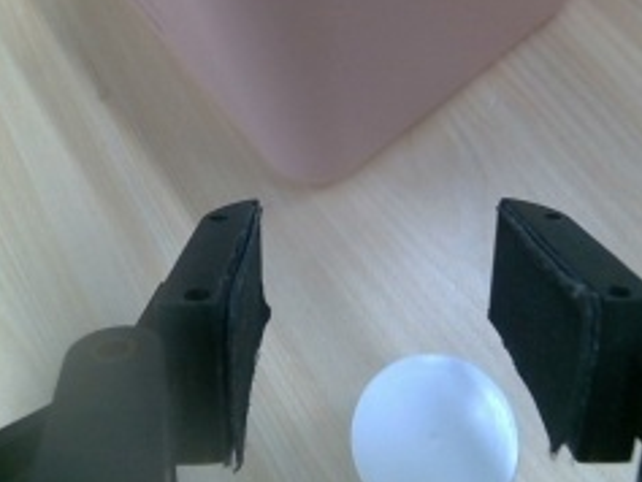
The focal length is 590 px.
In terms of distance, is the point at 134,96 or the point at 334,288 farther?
the point at 134,96

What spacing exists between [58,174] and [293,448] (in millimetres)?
143

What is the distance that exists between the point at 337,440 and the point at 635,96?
16.8cm

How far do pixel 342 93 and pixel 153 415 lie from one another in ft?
0.419

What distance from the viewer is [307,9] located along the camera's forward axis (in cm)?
12.8

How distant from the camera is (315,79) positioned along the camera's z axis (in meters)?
0.156

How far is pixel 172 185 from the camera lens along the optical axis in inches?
9.16

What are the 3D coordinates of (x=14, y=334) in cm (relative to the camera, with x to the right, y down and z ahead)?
(-11.4, 3.4, 22.1)

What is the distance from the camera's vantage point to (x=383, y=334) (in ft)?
0.679

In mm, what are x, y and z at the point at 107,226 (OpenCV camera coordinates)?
(-84, -6, 231)

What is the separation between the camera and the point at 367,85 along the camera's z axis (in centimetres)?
17.3

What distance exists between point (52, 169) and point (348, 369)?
5.70 inches

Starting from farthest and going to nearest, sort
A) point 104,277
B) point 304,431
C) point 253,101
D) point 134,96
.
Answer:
point 134,96, point 104,277, point 304,431, point 253,101

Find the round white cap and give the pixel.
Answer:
[434,440]

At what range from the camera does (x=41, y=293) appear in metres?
0.225

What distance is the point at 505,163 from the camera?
220 millimetres

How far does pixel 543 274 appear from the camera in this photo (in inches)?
3.24
